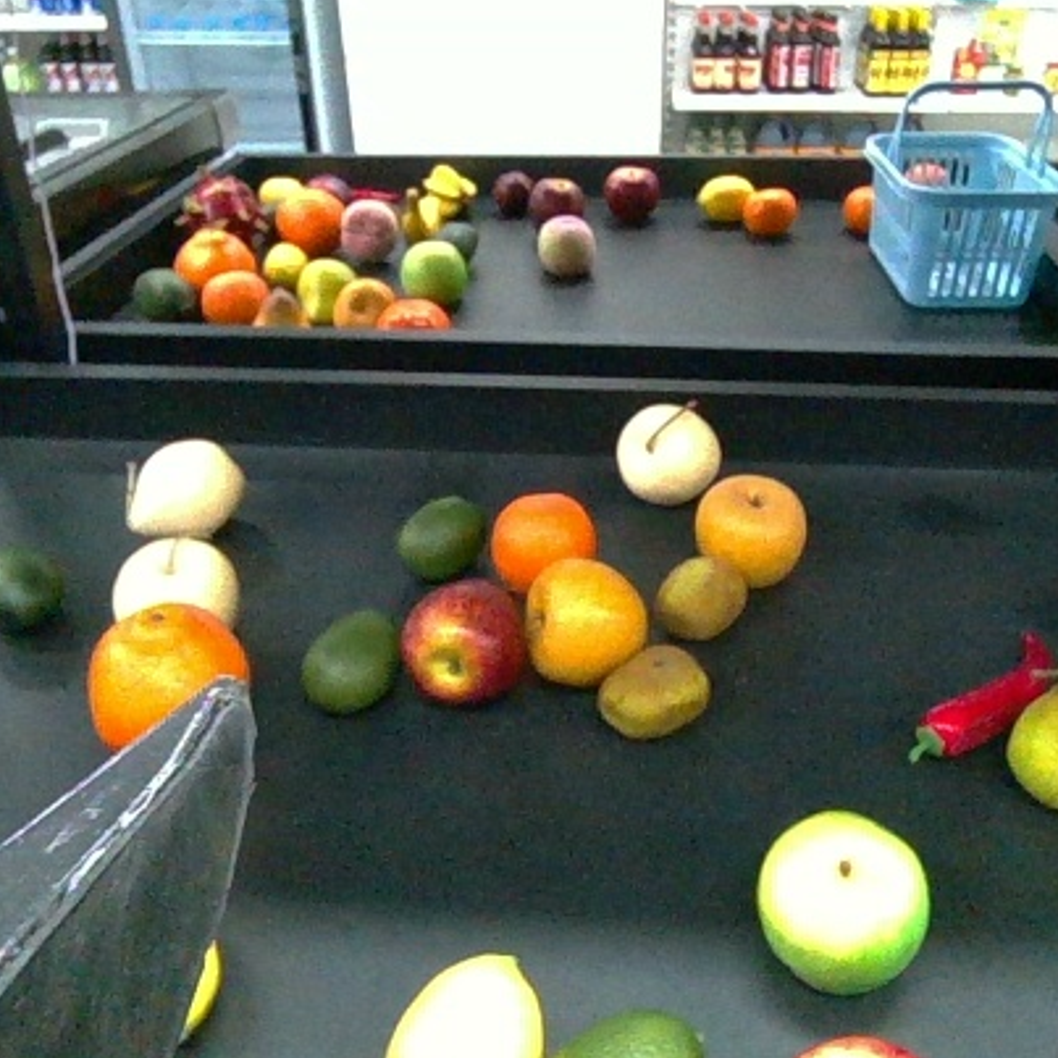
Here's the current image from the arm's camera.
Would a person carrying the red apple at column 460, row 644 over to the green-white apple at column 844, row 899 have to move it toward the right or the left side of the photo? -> right
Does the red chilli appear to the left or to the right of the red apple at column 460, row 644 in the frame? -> right
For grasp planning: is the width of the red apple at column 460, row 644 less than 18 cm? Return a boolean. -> true
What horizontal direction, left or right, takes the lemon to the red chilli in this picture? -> right
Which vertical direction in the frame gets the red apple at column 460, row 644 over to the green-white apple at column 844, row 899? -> down
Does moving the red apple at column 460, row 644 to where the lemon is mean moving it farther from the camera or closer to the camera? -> closer
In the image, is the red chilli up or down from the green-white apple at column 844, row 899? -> up
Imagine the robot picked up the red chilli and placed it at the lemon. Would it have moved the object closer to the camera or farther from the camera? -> closer
